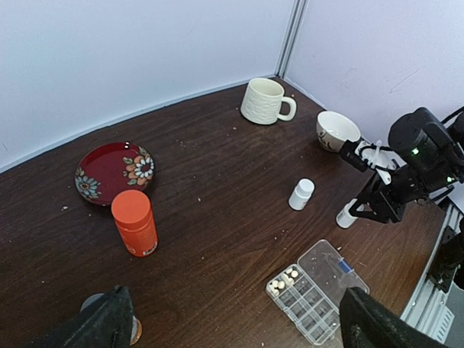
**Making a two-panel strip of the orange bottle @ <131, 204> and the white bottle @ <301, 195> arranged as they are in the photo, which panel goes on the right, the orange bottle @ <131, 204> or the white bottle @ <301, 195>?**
The white bottle

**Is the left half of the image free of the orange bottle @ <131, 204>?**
No

